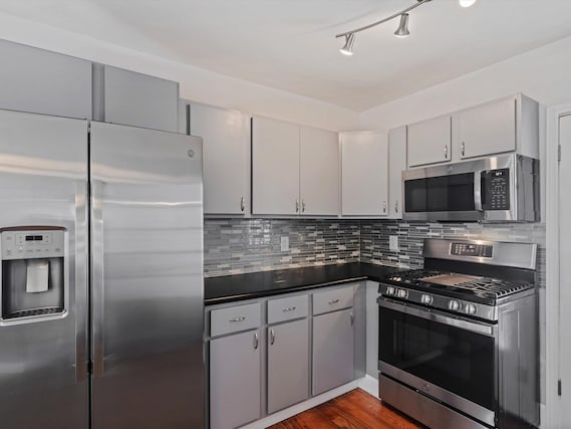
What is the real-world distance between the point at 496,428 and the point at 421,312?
684 mm

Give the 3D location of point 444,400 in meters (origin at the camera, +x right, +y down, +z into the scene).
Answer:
(0.98, 1.15, 2.08)

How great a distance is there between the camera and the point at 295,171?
2.65m

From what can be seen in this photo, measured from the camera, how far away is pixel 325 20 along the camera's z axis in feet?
6.19

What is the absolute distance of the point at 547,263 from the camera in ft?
7.14

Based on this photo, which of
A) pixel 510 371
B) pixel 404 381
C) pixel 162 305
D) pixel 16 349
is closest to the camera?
pixel 16 349

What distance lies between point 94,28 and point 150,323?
5.82 ft

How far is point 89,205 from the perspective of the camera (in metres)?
1.40

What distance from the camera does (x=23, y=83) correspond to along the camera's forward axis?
1.66 metres

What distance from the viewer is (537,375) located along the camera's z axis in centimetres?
219

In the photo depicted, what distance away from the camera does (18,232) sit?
1267 mm

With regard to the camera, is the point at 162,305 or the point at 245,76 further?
the point at 245,76

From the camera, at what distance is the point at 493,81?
2.47m

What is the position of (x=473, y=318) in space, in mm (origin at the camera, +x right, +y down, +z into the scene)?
(1083, 605, 1949)

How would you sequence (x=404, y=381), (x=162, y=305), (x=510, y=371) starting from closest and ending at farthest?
(x=162, y=305), (x=510, y=371), (x=404, y=381)

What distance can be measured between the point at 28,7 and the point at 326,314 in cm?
265

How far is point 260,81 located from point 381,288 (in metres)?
1.92

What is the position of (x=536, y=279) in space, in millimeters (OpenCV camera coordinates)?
(1635, 427, 2215)

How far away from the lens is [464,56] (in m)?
2.33

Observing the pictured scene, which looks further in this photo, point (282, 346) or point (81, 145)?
point (282, 346)

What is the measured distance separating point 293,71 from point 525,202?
1.81 metres

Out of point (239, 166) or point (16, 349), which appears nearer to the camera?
point (16, 349)

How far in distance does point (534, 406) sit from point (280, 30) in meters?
2.84
